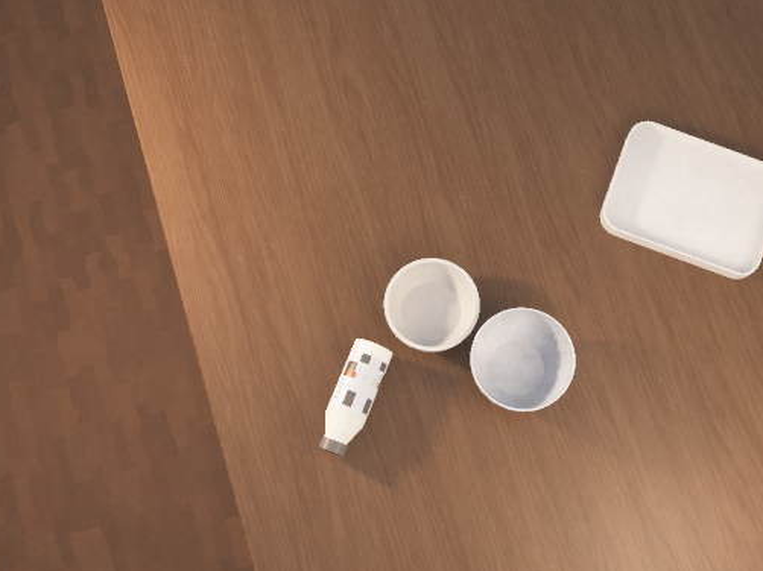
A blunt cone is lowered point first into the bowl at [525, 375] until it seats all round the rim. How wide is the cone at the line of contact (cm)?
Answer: ~11.3cm
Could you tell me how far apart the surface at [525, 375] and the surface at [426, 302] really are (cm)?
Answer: ~14.5cm
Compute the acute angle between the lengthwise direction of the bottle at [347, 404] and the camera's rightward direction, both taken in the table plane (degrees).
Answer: ~68°
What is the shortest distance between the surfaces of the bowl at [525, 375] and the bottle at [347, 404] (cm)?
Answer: ~9.1cm
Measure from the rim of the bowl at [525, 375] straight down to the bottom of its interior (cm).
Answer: ~5.7cm
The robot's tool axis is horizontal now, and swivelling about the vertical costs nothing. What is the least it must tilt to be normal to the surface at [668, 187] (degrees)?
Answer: ~90°
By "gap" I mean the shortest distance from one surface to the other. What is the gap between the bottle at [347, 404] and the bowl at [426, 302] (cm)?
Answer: ~1.7cm
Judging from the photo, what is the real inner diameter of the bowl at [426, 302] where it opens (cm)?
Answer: ~10.1cm
